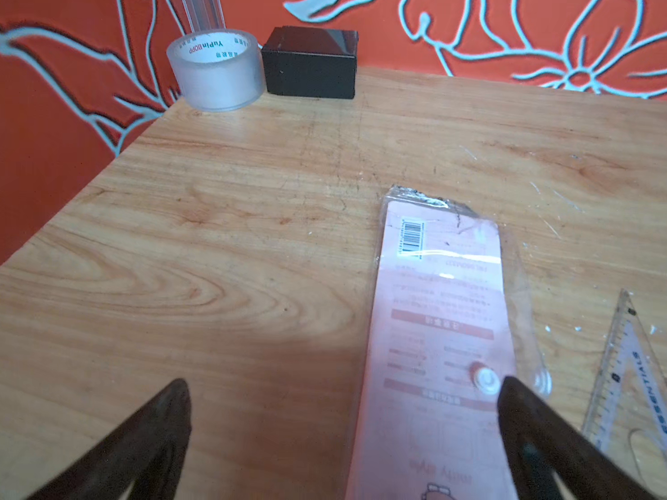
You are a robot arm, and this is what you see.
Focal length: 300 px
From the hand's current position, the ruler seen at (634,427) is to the right.
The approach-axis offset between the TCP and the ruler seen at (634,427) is 2.9 centimeters.
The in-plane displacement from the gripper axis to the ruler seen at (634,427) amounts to 14.7 centimeters to the right and 6.7 centimeters down.
